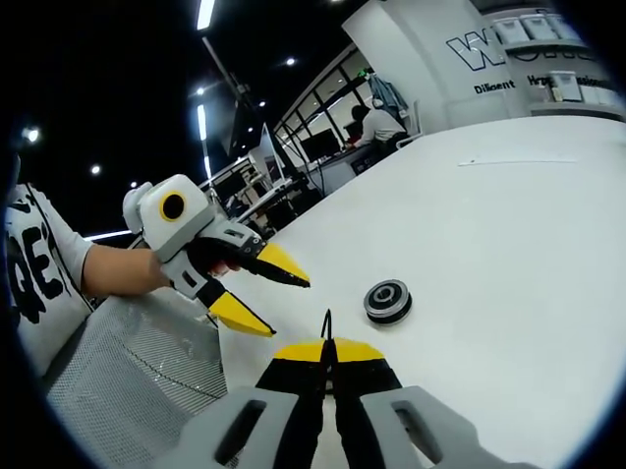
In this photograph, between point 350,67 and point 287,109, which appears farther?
point 287,109

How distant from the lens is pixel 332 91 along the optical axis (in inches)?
132.17

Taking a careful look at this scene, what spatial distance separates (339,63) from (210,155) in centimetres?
339.2

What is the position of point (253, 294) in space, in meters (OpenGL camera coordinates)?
(-0.112, -0.111, -0.365)

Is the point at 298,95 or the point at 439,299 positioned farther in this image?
the point at 298,95

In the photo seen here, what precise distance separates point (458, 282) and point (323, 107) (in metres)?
4.508

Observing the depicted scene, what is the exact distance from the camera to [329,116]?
378.4 centimetres

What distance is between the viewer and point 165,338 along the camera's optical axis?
0.216 m

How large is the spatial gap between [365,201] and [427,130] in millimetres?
2060

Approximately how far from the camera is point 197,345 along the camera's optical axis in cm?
25.0

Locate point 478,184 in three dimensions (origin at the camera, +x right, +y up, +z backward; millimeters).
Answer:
(272, 86, -257)

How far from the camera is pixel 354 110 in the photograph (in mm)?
1978

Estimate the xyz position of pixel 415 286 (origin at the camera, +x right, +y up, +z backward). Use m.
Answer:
(0.098, -0.050, -0.179)

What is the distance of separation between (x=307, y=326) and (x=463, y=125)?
4.206 ft

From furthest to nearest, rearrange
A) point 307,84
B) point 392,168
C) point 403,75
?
1. point 307,84
2. point 403,75
3. point 392,168

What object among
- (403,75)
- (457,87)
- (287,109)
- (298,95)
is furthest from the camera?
(287,109)

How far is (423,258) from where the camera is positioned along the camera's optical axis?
0.206 metres

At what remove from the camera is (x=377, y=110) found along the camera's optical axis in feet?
6.049

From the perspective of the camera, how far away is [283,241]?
21.76 inches

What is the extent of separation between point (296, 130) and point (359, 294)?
205.14 inches

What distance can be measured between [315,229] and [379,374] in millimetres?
433

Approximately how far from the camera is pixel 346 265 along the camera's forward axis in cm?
28.3

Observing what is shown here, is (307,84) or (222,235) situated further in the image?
(307,84)
